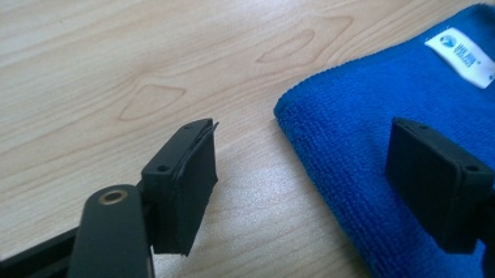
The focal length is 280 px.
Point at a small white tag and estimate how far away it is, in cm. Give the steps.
Position in the image: (453, 46)
Edge pixels: (440, 34), (491, 80)
Size in the image = √((491 - 440)² + (80 - 34)²) = 69 px
Physical size ≈ 3.3 cm
Depth = focal length × physical size / size in the image = 280 × 3.3 / 69 = 13.4 cm
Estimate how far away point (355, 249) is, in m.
0.104
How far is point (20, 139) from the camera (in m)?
0.118
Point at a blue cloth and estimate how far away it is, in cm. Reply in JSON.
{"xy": [336, 111], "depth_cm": 10.1}
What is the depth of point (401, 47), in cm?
13.7
